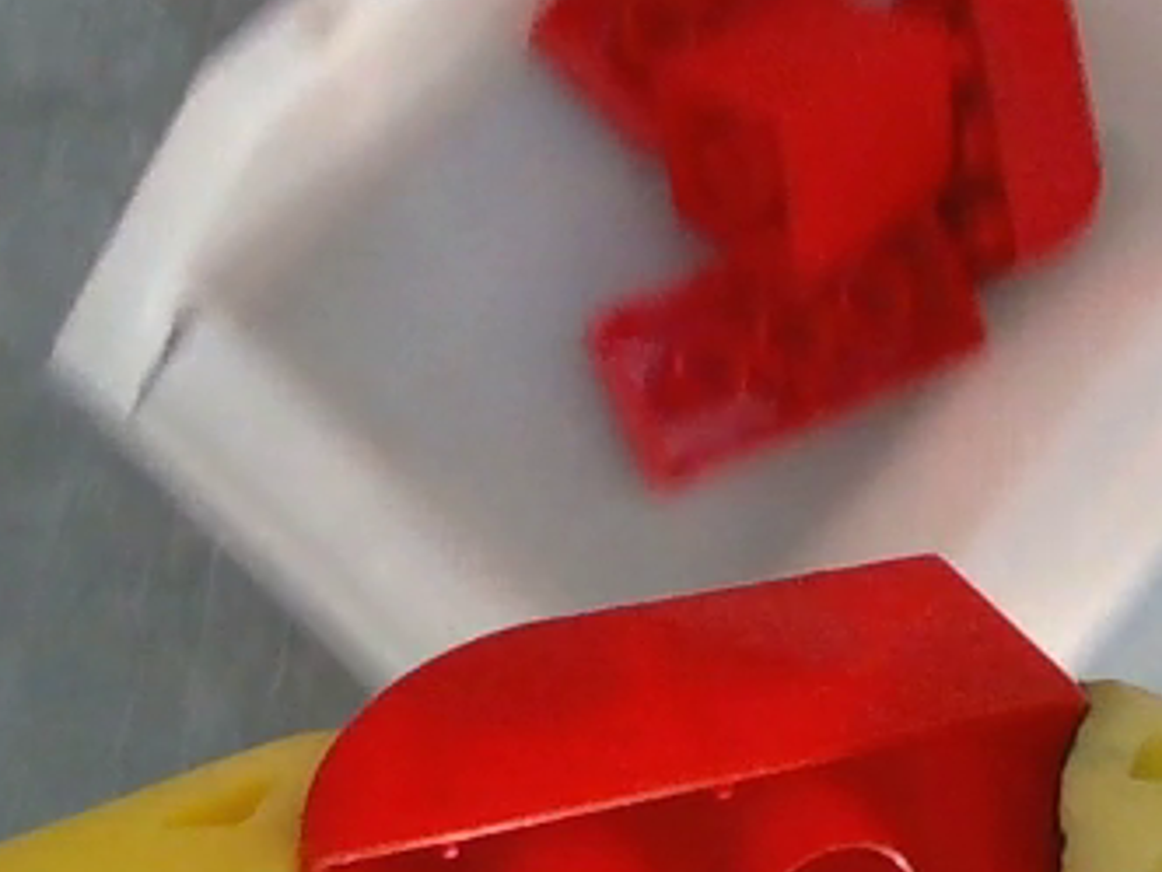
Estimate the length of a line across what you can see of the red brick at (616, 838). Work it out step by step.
Physical size ~ 4.0 cm
Opposite edges: (302, 838), (1055, 838)
Apparent size = 1055 - 302 = 753 px
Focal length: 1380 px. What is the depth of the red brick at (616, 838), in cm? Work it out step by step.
Distance from the camera = focal length * physical size / apparent size = 1380 * 4.0 / 753 = 7.3 cm
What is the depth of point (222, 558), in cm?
23.4
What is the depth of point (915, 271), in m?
0.24
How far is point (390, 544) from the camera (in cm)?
19.9
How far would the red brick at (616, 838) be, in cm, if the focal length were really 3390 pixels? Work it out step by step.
Distance from the camera = focal length * physical size / apparent size = 3390 * 4.0 / 753 = 18.0 cm
